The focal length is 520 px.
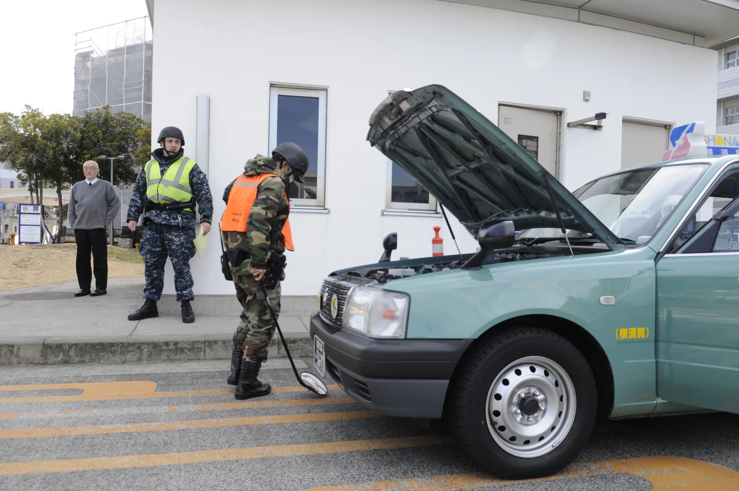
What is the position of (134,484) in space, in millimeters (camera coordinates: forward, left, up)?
(2441, 1097, -1116)

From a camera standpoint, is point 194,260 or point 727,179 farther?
point 194,260

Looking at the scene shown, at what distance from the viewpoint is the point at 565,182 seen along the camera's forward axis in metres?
7.91

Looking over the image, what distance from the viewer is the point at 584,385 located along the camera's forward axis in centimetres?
254

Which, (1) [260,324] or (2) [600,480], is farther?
(1) [260,324]

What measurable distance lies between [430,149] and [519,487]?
80.9 inches

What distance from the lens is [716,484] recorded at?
97.0 inches

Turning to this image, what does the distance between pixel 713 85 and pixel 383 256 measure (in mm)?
7919

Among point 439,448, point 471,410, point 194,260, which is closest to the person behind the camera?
point 471,410

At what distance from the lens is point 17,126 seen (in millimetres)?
32594

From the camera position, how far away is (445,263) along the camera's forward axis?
3.65 m

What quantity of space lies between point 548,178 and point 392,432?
1.72m

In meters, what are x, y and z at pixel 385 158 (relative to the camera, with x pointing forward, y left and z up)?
(7.22, -0.22, 1.21)

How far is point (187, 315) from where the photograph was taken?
5891 mm

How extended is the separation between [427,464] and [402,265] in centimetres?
139

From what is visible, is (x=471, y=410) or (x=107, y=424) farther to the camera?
(x=107, y=424)

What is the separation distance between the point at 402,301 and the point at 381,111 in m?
1.33

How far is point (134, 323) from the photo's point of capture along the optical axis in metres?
5.70

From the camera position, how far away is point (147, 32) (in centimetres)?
4738

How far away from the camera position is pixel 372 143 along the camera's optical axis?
3.67m

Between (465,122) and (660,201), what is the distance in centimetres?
122

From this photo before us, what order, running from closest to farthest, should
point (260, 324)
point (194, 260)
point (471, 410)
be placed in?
1. point (471, 410)
2. point (260, 324)
3. point (194, 260)

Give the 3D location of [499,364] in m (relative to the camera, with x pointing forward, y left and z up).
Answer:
(2.44, -0.61, -0.56)
